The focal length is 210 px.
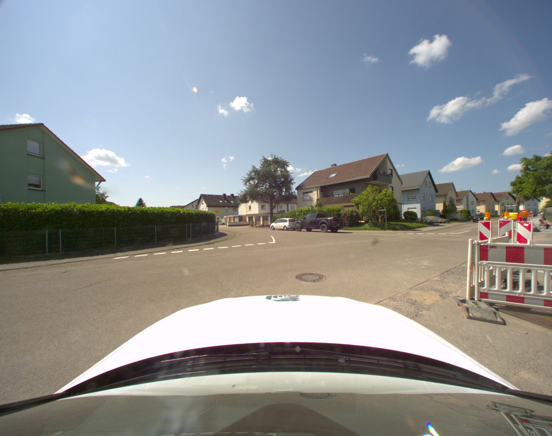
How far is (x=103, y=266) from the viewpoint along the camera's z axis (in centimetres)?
728

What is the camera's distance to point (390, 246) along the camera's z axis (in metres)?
9.17

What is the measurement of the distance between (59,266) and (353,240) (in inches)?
525

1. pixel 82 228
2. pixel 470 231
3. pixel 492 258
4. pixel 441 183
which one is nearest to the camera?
pixel 492 258

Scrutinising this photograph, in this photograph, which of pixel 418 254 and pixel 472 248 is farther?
pixel 418 254

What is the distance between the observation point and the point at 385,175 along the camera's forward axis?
95.3ft

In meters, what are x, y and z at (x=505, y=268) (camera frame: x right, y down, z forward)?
(5.51, 1.25, 5.06)

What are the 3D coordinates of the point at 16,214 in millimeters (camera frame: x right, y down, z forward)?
(-11697, -120, 9169)

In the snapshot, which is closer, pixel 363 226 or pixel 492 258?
pixel 492 258

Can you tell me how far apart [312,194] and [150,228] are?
85.7ft

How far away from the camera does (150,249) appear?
11.5 m

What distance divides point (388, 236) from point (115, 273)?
14.5 meters

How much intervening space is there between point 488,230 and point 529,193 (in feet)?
88.3

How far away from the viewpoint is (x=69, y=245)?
33.5 feet

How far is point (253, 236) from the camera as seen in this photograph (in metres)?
18.5

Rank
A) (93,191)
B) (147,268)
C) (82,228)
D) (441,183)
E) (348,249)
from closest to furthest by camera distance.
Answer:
(147,268)
(348,249)
(82,228)
(93,191)
(441,183)

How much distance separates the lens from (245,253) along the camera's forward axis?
333 inches

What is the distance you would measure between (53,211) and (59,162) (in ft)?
43.7

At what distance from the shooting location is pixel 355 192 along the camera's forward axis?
99.6 feet

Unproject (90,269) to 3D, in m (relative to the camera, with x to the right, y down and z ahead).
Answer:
(-6.20, 1.70, 6.76)

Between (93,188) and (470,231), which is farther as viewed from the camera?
(93,188)

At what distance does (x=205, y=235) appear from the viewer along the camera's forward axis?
18.3 metres

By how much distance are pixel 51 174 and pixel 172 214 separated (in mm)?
13141
